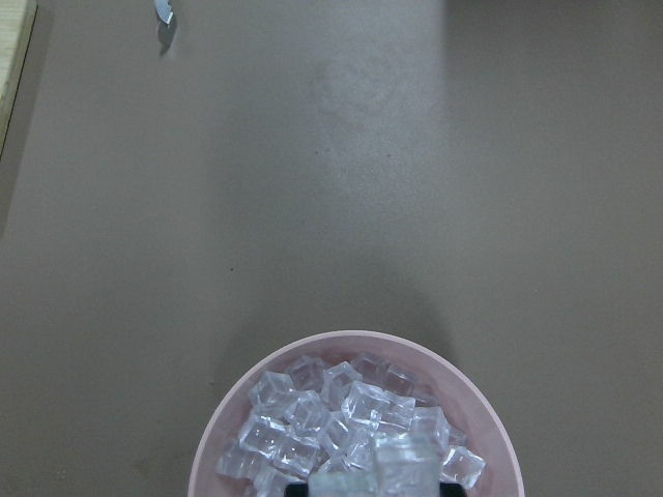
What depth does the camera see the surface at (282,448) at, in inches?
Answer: Somewhere near 12.3 inches.
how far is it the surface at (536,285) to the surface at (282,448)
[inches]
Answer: They're about 9.7 inches apart.
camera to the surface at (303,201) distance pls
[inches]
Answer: The camera is 16.9 inches from the surface at (303,201).
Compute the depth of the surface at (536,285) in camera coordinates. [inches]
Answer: 16.0 inches.
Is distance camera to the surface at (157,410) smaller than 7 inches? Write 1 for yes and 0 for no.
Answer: 0
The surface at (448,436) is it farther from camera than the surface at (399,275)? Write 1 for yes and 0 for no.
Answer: 0
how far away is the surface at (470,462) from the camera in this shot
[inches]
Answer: Roughly 12.5 inches.
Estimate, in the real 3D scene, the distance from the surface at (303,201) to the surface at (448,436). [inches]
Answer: ~8.8 inches
